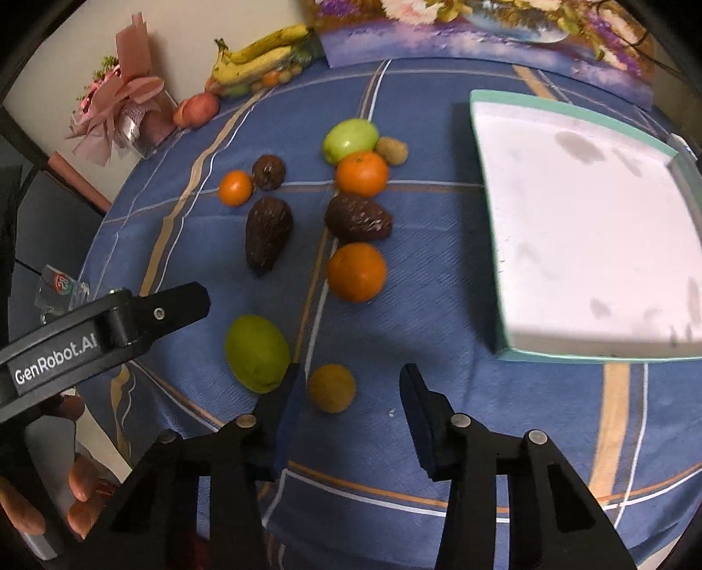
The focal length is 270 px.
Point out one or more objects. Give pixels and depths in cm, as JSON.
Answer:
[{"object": "small brownish fruit", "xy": [330, 387], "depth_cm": 13.9}]

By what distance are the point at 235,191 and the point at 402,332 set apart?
0.19m

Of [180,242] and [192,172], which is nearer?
[180,242]

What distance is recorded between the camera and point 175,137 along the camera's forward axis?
1.370 feet

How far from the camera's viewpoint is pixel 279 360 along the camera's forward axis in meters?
0.15

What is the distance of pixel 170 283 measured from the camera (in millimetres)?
233

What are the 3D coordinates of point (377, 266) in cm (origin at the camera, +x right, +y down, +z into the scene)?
(1.6, -2.0, 15.1)

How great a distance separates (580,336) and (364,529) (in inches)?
6.84

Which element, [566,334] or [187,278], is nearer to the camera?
[566,334]

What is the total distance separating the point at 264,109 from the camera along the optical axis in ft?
1.01

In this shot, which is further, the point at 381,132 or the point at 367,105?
the point at 367,105

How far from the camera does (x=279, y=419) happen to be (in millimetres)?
79

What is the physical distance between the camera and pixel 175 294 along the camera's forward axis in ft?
0.35

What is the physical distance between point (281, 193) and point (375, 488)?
240 mm

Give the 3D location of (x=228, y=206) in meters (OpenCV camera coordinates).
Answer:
(-0.123, -0.097, 0.242)

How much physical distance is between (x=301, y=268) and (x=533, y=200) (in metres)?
0.18

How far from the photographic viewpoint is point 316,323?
0.564 feet

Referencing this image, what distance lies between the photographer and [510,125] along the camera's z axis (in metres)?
0.18
